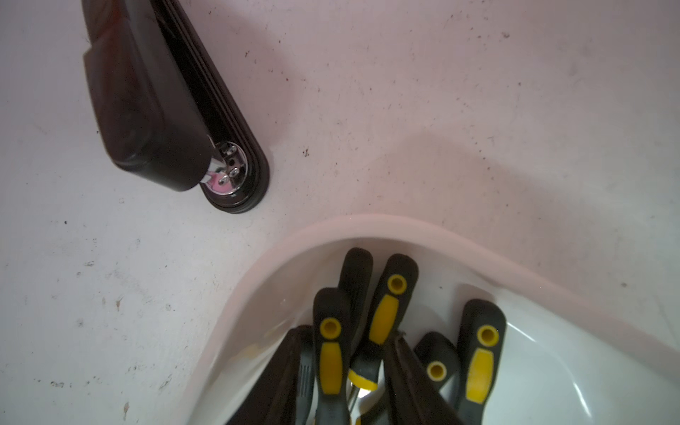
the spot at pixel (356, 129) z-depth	13.3 centimeters
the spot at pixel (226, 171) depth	13.5 centimeters
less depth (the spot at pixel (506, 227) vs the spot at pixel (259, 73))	the spot at pixel (506, 227)
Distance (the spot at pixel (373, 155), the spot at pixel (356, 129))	1.7 centimeters
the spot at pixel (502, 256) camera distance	11.5 centimeters
